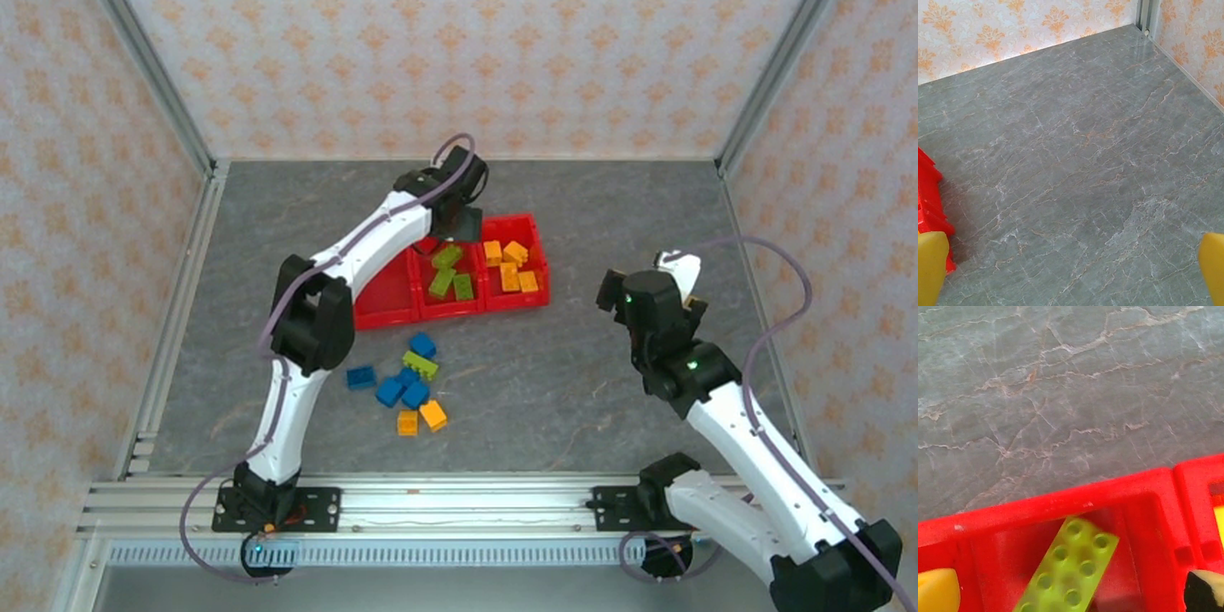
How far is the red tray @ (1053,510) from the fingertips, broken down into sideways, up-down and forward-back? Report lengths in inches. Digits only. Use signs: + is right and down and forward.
-0.2, -0.4, +1.1
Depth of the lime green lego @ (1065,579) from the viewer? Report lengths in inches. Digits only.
6.1
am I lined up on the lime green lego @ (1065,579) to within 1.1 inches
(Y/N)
N
